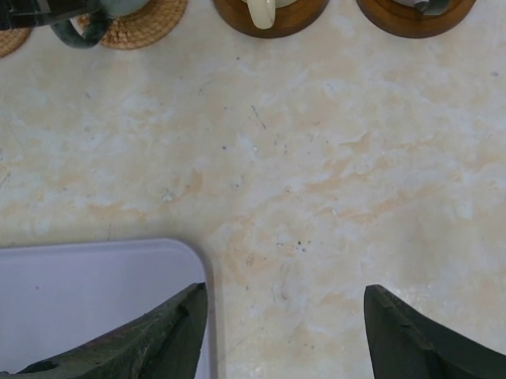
Input: What about the woven coaster at [152, 21], within 10 cm of the jaw tips? (yes/no)
Output: no
